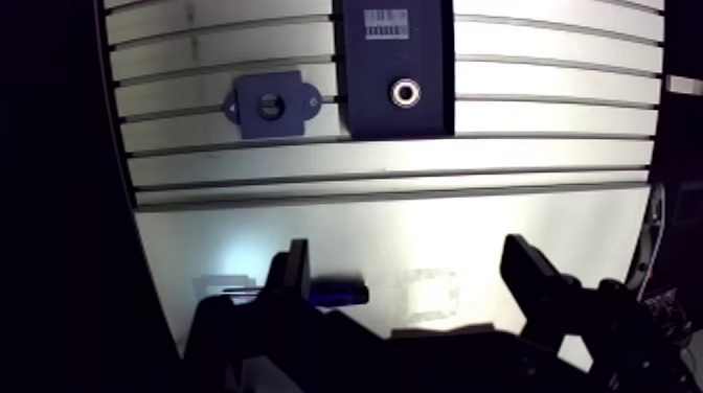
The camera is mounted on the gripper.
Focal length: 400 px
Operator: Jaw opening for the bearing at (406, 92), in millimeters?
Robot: ~36 mm
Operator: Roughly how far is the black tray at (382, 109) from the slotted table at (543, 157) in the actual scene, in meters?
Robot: ~0.237 m
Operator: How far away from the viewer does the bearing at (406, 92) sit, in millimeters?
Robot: ~460 mm
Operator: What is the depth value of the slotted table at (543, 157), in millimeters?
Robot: ~499 mm
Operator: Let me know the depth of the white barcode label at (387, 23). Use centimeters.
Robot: ~43.0 cm
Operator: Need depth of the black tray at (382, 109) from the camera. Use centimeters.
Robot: ~47.1 cm
